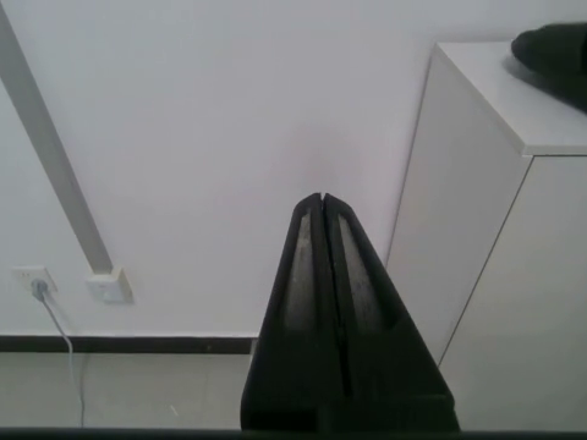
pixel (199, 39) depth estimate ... 0.537 metres
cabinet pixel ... (511, 256)
